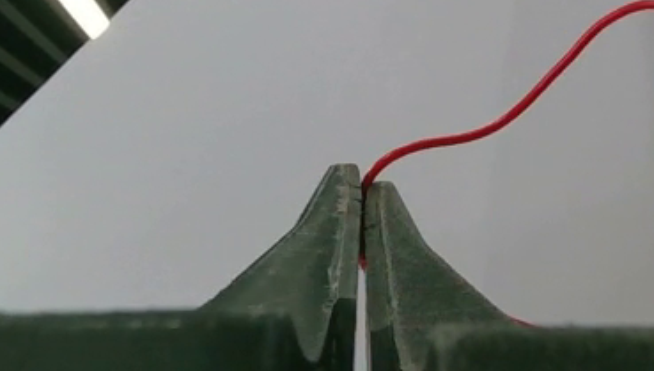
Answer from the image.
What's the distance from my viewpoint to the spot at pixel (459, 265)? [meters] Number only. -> 0.708
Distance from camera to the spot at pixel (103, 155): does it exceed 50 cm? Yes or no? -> yes
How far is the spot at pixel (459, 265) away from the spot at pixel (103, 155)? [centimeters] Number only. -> 33.4
